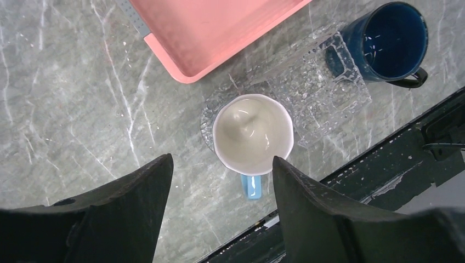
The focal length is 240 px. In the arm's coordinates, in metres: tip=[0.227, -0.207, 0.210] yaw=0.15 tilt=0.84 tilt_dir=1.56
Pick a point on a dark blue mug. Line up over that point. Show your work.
Dark blue mug: pixel (385, 38)
Going straight down, the gripper lands at: (211, 145)
Error right in the image ≈ 0.248 m
Error up in the image ≈ 0.142 m
Image right, in the arm's axes = (cos(yaw), sin(yaw)) = (cos(0.15), sin(0.15)) = (0.989, 0.149)
Image up, in the arm's axes = (-sin(yaw), cos(yaw)) = (-0.149, 0.989)
Move = error right * image right + error up * image up = 0.248 * (0.989, 0.149) + 0.142 * (-0.149, 0.989) = (0.224, 0.177) m
New position = tip + move = (0.227, -0.207) + (0.224, 0.177) = (0.451, -0.030) m
Length of the move = sqrt(0.224^2 + 0.177^2) = 0.285 m
Already lined up (within 0.02 m)? 0.285 >= 0.02, so no
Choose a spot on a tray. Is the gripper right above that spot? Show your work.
Tray: pixel (197, 31)
Going straight down, the gripper lands at: (211, 145)
Error right in the image ≈ -0.010 m
Error up in the image ≈ 0.145 m
Image right, in the arm's axes = (cos(yaw), sin(yaw)) = (cos(0.15), sin(0.15)) = (0.989, 0.149)
Image up, in the arm's axes = (-sin(yaw), cos(yaw)) = (-0.149, 0.989)
Move = error right * image right + error up * image up = -0.010 * (0.989, 0.149) + 0.145 * (-0.149, 0.989) = (-0.031, 0.142) m
New position = tip + move = (0.227, -0.207) + (-0.031, 0.142) = (0.196, -0.065) m
Length of the move = sqrt((-0.031)^2 + 0.142^2) = 0.145 m
Lined up (within 0.02 m)? 0.145 >= 0.02, so no
